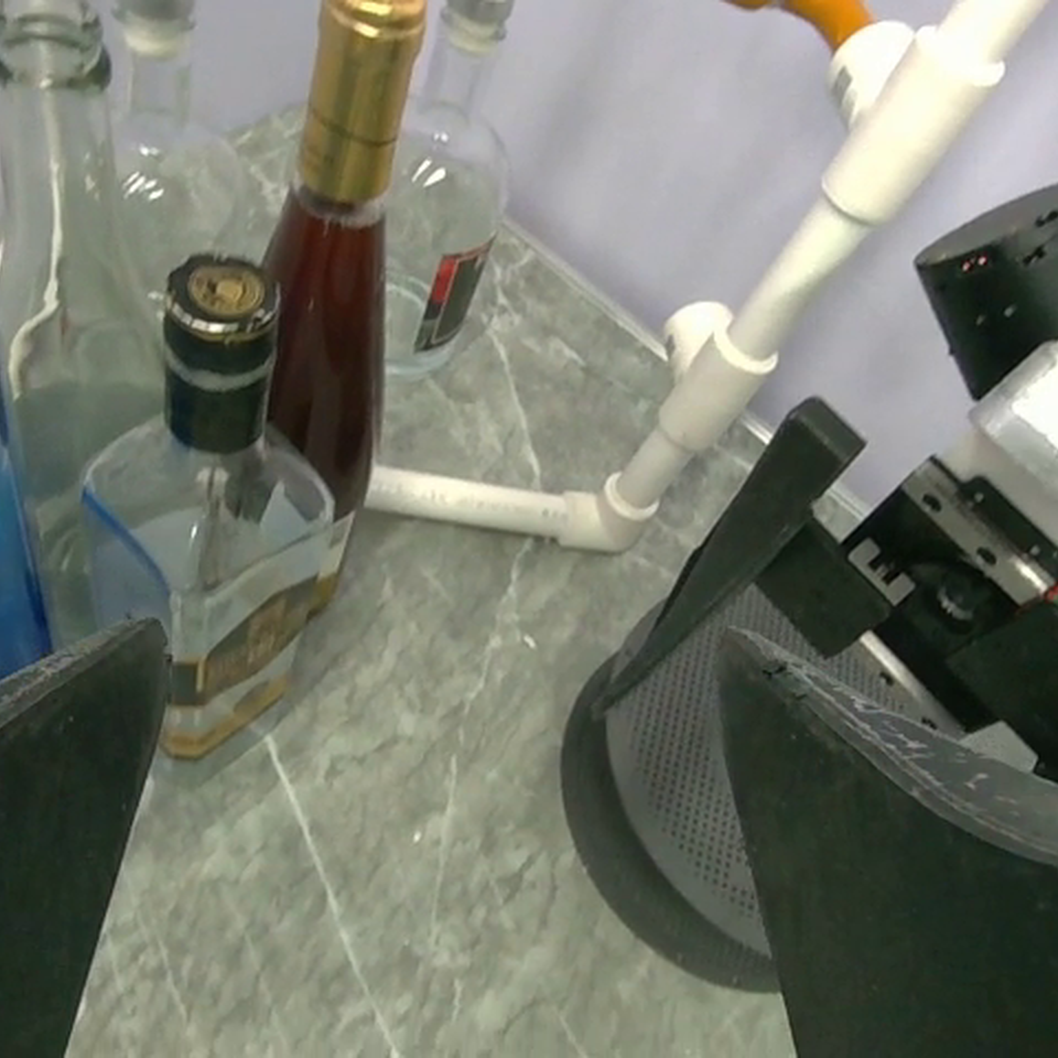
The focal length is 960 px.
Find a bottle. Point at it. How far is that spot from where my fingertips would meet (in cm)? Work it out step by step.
Where the fingertips would meet: pixel (439, 647), depth ~ 14.9 cm
Bottle: pixel (203, 494), depth ~ 28.7 cm
Forward = object depth - fingertip depth = 28.7 - 14.9 = 13.8 cm
Right of the fingertips ~ -7.7 cm
Down from the fingertips ~ -3.0 cm
Straight-line distance = sqrt(forward**2 + right**2 + down**2) = sqrt(13.8**2 + (-7.7)**2 + (-3.0)**2) = 16.1 cm
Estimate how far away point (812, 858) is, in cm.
10.7
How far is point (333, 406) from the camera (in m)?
0.37
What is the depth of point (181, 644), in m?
0.32
